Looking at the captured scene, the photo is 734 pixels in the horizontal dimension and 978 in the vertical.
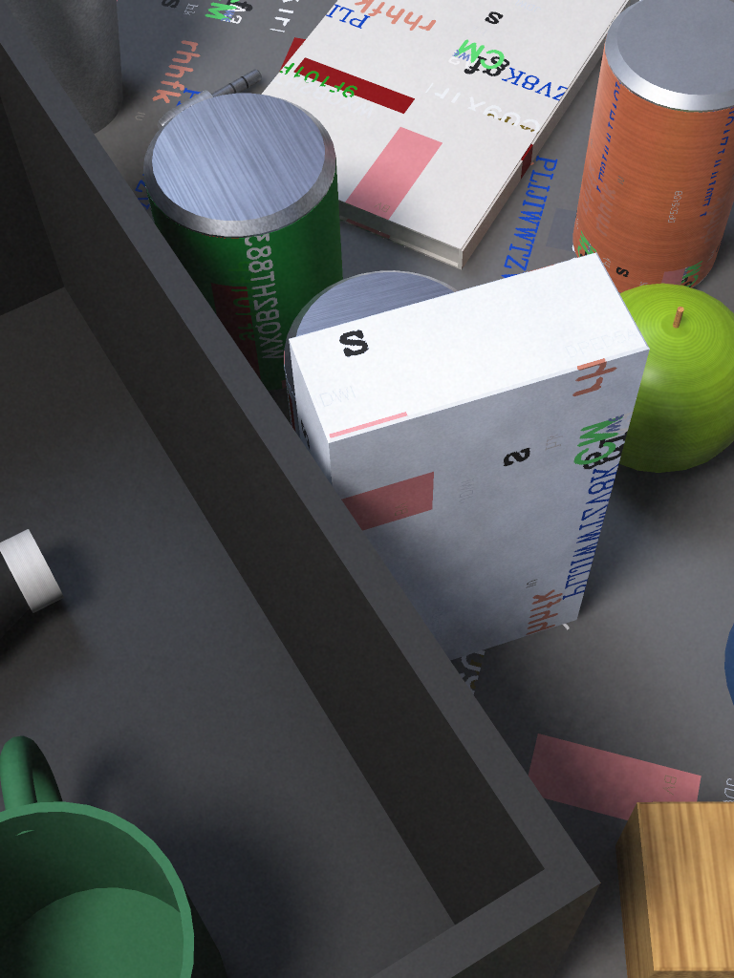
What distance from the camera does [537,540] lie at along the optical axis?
0.461 meters

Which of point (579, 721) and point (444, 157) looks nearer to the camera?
point (579, 721)

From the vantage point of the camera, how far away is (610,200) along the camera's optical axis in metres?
0.571

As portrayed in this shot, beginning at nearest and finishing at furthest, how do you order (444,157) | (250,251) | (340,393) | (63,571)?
(340,393) < (250,251) < (63,571) < (444,157)

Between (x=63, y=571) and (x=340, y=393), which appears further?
(x=63, y=571)

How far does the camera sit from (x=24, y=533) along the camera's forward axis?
51.8 centimetres

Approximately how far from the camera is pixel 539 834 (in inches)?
12.68

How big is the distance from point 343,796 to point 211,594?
0.323ft

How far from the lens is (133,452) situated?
1.890ft

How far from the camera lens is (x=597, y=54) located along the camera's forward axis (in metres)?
0.687

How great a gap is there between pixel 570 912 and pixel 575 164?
42.4 cm

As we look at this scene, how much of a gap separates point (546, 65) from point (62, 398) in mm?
292

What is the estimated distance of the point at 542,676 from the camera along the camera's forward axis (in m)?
0.524

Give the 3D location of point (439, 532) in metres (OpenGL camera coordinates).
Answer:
(0.023, -0.014, -0.432)

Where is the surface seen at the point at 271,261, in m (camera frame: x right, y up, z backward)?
(-0.036, 0.087, -0.516)

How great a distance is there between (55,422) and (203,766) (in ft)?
0.560

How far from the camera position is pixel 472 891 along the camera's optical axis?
41.4cm
